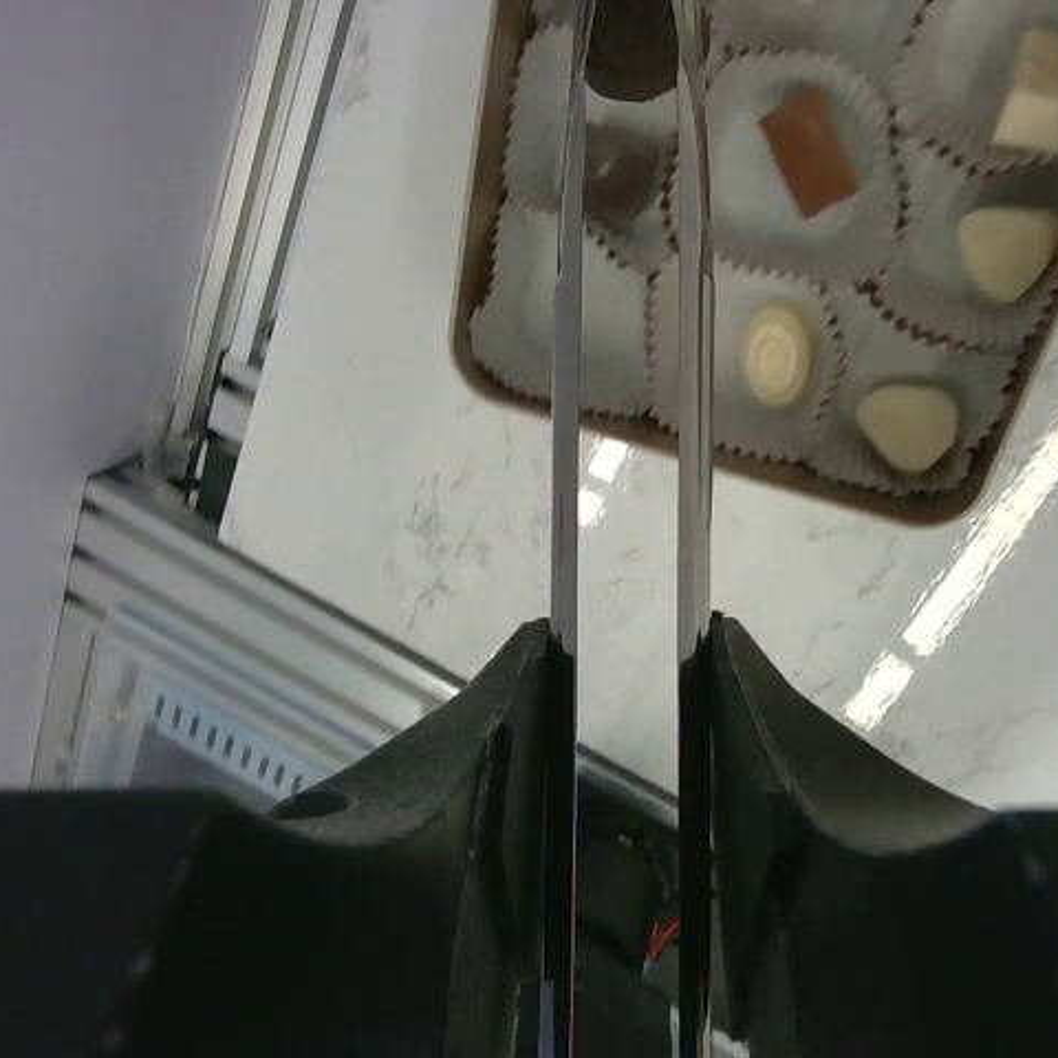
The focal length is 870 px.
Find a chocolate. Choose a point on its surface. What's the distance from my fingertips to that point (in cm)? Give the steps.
Where the fingertips would meet: pixel (629, 640), depth ≈ 14.9 cm
Chocolate: pixel (805, 142), depth ≈ 28.0 cm
Ahead = object depth - fingertip depth = 28.0 - 14.9 = 13.1 cm
Right of the fingertips ≈ 5.6 cm
Down from the fingertips ≈ -14.6 cm
Straight-line distance = √(ahead² + right² + down²) = √(13.1² + 5.6² + (-14.6)²) = 20.4 cm
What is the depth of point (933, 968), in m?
0.044
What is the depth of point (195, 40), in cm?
33.2
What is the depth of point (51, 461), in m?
0.388
